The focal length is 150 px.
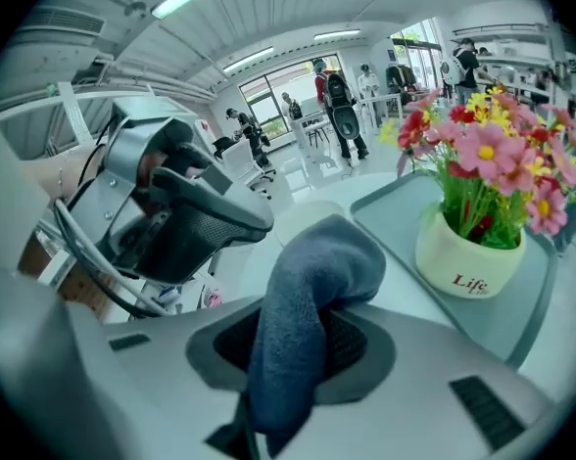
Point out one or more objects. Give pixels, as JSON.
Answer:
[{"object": "pale pot", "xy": [465, 251]}]

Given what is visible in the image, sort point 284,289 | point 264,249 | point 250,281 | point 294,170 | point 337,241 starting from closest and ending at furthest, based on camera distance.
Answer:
point 284,289 → point 337,241 → point 250,281 → point 264,249 → point 294,170

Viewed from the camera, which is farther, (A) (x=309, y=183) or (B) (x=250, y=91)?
(B) (x=250, y=91)

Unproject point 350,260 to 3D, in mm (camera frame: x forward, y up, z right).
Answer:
(86, -19, 38)

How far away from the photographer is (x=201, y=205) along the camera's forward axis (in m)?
0.099

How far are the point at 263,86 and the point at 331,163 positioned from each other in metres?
3.287

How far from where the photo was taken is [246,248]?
1.480 metres

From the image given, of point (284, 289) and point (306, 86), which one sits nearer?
point (284, 289)

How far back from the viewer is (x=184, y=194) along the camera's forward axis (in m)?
0.092

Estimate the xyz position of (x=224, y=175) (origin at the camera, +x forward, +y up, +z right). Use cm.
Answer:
(10.9, 4.3, -5.1)

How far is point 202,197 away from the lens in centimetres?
9.6

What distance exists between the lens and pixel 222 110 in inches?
126.27

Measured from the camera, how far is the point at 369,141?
216.3 centimetres

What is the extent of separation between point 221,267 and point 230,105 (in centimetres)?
427.9

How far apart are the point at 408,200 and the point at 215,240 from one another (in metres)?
0.320

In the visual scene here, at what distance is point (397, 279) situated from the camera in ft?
0.525

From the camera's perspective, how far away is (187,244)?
10.6 centimetres

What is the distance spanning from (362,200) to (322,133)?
3.608 m
